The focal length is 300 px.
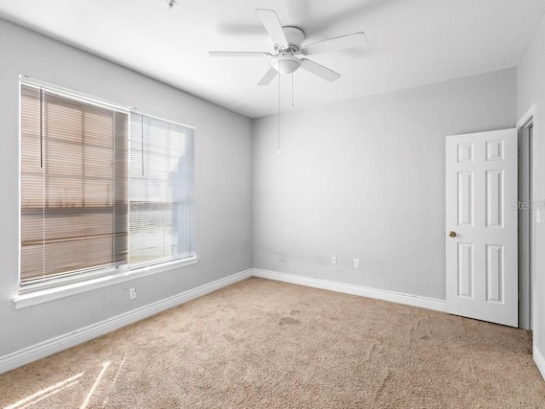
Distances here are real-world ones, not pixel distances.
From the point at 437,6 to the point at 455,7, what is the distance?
0.14 m

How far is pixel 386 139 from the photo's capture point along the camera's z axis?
399 cm

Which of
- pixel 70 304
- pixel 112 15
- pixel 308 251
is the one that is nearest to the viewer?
pixel 112 15

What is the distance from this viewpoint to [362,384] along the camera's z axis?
219 cm

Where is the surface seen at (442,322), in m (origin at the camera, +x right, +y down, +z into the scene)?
(1.83, 1.27, 3.30)

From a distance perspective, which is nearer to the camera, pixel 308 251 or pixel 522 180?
pixel 522 180

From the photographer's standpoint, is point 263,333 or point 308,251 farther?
point 308,251

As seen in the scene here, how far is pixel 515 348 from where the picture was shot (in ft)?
9.04

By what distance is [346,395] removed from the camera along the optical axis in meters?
2.07

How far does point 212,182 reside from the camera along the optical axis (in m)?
4.34

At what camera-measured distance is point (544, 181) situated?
2339mm

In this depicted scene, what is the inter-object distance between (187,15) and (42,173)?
5.89ft

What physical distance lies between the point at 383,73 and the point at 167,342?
3586 millimetres

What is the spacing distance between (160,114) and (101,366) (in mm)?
2664

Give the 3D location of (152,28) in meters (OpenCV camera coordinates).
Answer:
(-0.99, -1.45, 2.43)

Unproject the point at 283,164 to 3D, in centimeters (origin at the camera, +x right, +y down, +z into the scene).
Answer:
(16, -65, 483)

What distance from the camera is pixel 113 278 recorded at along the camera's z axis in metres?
3.01

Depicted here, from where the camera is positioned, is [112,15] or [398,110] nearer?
[112,15]

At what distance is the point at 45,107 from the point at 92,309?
1.90m

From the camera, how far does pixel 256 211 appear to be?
512cm

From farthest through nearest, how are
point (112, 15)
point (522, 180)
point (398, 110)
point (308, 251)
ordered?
point (308, 251) > point (398, 110) > point (522, 180) > point (112, 15)

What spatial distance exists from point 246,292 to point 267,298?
0.38m

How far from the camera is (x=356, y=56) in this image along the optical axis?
9.82 feet
